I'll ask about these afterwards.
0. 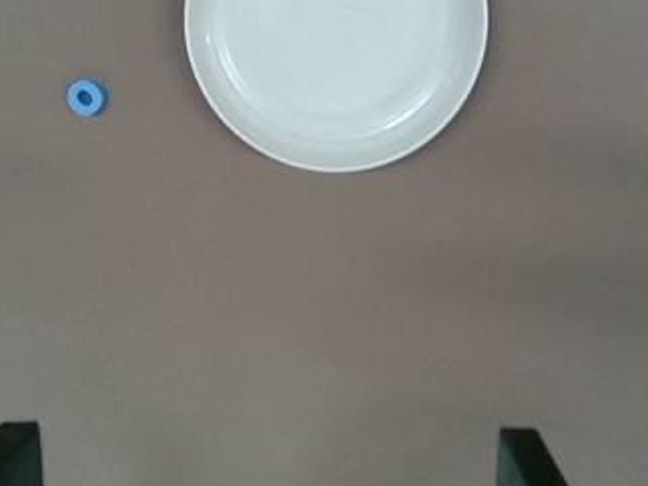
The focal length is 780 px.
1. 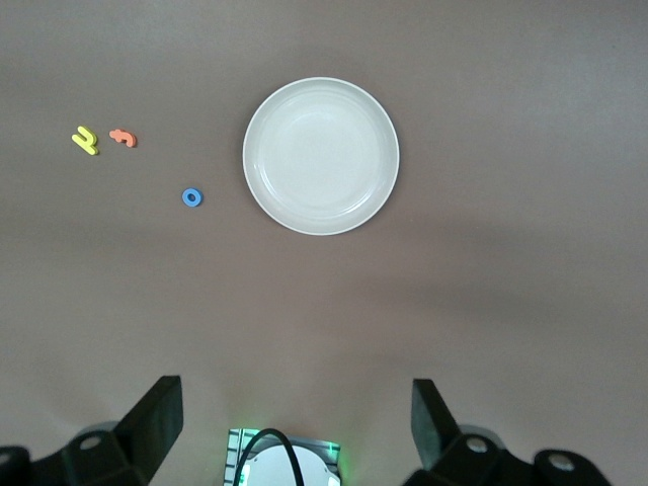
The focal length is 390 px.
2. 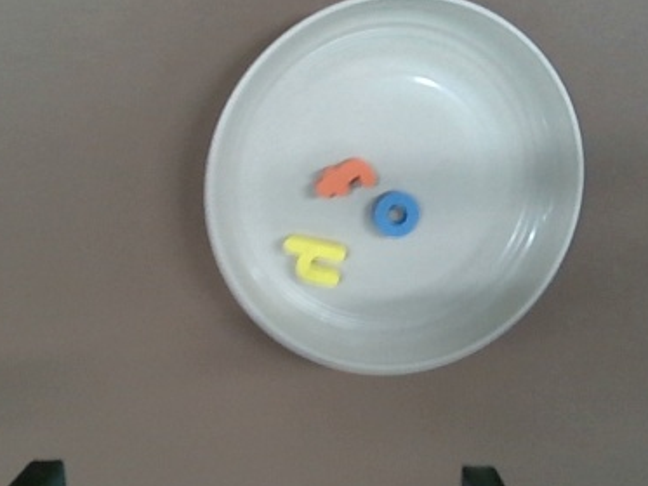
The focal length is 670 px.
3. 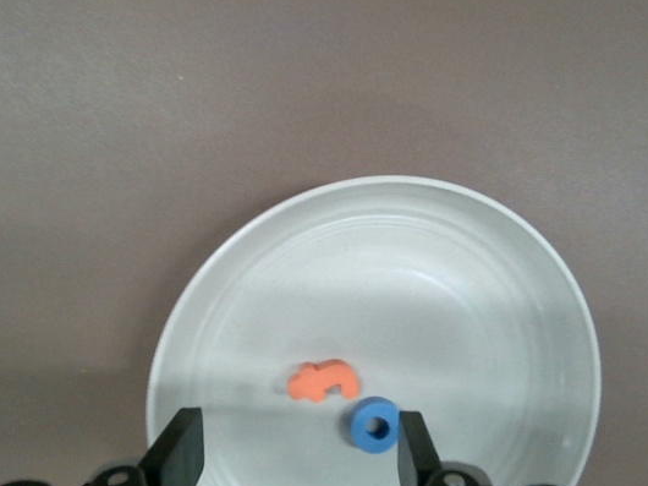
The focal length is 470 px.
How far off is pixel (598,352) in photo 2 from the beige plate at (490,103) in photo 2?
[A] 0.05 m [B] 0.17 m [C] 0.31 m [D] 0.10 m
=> B
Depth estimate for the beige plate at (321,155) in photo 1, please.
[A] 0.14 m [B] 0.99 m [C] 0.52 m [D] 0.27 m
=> C
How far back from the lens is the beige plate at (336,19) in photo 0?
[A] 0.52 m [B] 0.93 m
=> A
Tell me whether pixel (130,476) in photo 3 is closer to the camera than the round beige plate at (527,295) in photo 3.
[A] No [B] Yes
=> B
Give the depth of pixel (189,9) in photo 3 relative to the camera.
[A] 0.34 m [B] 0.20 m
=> B
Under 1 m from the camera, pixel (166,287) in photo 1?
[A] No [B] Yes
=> B
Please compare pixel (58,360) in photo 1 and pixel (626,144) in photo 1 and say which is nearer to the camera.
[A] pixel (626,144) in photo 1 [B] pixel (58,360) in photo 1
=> A
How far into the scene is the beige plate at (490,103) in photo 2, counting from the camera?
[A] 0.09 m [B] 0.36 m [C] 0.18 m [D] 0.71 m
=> B
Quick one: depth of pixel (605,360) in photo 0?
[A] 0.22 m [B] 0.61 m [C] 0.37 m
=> B
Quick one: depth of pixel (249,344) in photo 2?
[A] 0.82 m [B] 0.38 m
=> B
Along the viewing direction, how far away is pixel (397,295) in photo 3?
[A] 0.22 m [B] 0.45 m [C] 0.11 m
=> A
